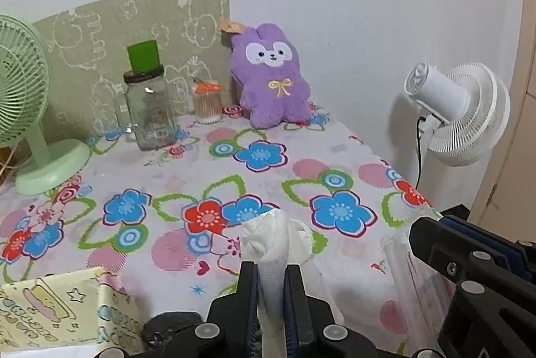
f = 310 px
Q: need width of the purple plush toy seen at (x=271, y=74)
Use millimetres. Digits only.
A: 122
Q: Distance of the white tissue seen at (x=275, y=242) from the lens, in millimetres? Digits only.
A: 119
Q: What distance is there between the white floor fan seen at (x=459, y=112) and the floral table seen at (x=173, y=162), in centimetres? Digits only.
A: 66
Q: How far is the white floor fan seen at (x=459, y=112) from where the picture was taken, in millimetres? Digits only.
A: 632
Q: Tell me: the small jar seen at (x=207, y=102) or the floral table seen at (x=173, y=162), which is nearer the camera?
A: floral table
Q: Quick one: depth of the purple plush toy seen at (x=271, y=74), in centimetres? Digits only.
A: 54
